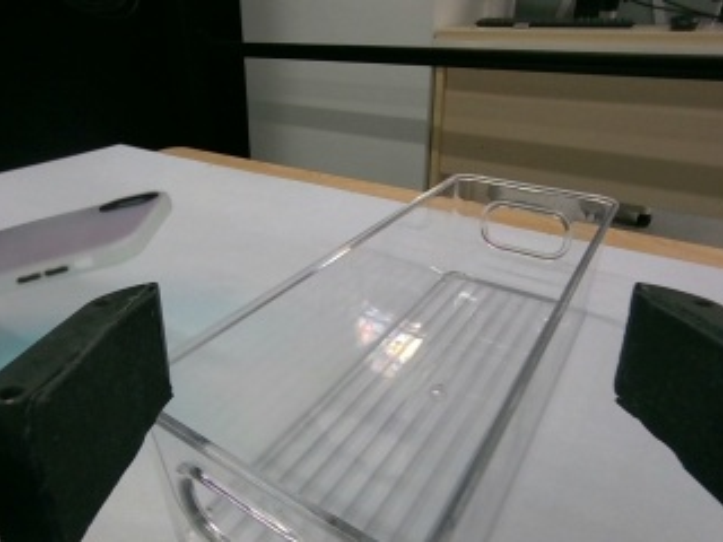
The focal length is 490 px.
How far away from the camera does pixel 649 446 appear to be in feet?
0.699

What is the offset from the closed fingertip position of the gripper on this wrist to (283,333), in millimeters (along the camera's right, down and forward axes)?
(-38, 19, 88)

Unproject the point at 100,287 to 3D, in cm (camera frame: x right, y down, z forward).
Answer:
(-18.2, 1.2, 33.5)

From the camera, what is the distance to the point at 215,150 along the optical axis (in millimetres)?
1643

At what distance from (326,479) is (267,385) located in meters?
0.045

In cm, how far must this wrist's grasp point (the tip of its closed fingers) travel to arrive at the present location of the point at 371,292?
14.6

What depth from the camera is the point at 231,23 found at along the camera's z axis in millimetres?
1545

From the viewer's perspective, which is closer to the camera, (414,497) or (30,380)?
(30,380)

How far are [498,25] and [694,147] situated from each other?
0.645 metres

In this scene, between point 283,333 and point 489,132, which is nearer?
point 283,333

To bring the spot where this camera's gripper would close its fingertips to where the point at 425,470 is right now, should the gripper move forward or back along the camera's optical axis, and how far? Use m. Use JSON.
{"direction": "forward", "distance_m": 0.089}

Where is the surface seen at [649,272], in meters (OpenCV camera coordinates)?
(0.207, 0.001, 0.359)

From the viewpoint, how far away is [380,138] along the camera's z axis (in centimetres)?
161.7

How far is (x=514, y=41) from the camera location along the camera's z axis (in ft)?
4.272

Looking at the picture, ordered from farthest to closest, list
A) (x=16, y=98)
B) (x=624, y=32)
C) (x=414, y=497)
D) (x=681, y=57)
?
(x=624, y=32) > (x=16, y=98) > (x=681, y=57) > (x=414, y=497)

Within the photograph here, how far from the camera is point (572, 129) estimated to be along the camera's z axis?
1.325 meters

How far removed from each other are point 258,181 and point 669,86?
108.7cm

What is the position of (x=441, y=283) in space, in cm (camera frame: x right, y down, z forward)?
(5.5, 0.9, 33.9)

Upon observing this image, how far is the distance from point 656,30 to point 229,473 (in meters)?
1.425

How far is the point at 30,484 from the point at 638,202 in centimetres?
149.4

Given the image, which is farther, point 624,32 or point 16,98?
point 624,32

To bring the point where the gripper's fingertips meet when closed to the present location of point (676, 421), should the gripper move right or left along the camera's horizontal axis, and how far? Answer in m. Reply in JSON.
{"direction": "right", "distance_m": 0.047}

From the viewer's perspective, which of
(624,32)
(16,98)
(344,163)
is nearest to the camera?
(16,98)

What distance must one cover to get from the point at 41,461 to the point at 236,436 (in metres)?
0.141

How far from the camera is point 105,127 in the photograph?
1284 mm

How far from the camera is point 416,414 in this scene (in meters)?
0.229

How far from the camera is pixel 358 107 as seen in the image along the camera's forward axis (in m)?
1.609
